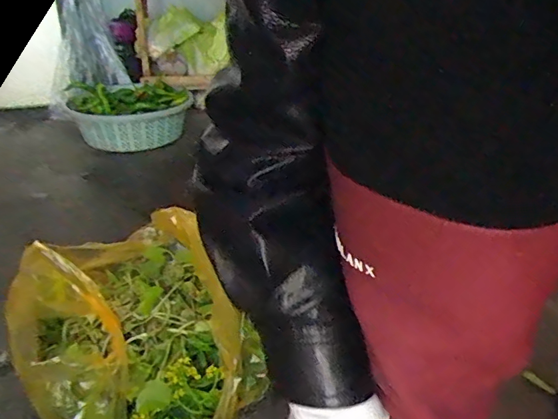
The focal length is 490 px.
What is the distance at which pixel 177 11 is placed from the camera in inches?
66.98

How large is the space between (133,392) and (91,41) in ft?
3.56

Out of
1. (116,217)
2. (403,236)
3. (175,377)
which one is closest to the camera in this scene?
(403,236)

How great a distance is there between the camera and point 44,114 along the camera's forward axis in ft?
4.34

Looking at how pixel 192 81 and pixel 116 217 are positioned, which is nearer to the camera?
pixel 116 217

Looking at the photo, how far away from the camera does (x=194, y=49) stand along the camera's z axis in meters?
1.59

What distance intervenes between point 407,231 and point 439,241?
15mm

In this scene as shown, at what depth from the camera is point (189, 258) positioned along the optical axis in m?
0.61

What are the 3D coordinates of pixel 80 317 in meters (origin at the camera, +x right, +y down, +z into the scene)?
(-0.230, 0.125, 0.566)

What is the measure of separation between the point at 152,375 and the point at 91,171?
72.1cm

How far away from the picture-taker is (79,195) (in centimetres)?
111.6

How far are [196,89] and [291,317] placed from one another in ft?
4.07

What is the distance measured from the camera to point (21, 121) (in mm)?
1336

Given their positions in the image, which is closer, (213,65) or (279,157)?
(279,157)

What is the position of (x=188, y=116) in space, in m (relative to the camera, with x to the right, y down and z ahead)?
(-0.236, -0.242, 1.275)

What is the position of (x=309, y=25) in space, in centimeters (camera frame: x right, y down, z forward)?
(1.4, -8.6, 22.9)

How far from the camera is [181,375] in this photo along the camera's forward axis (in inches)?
19.79

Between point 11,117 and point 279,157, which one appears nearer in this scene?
point 279,157

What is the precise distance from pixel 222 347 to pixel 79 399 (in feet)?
0.45

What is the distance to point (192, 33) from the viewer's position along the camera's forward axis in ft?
5.23

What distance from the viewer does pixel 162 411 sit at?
1.608ft

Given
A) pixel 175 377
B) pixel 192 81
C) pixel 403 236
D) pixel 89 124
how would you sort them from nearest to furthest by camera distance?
pixel 403 236 → pixel 175 377 → pixel 89 124 → pixel 192 81

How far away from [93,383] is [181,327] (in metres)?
0.11
